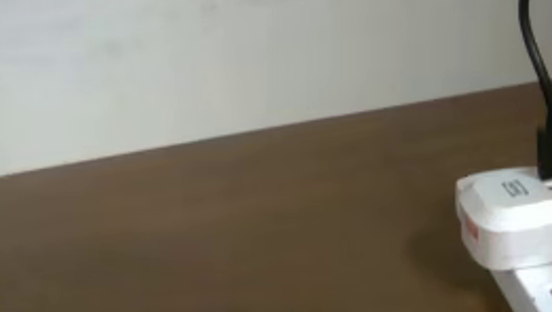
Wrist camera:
is the spot at pixel (165, 66) nearer to camera compared to the spot at pixel (38, 260)

No

Can you see whether the spot at pixel (371, 17) or the spot at pixel (432, 235) is farther from the camera?

The spot at pixel (371, 17)

How far back from the lens is the spot at pixel (260, 81)? No need to be exact.

62 cm

the depth at the spot at pixel (346, 142)? No need to be exact.

59 cm

Camera-to-spot at pixel (5, 230) range? No need to be exact.

53 cm

